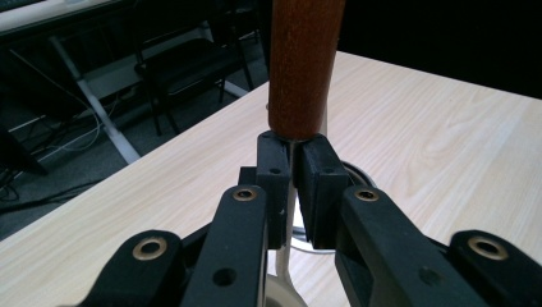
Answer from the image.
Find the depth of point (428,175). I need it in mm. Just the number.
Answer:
354
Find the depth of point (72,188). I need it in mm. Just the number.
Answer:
1304
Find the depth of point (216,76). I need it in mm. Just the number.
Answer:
1159
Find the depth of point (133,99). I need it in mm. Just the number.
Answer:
1814
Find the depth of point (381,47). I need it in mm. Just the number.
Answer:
1129
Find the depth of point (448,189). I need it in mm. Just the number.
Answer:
335
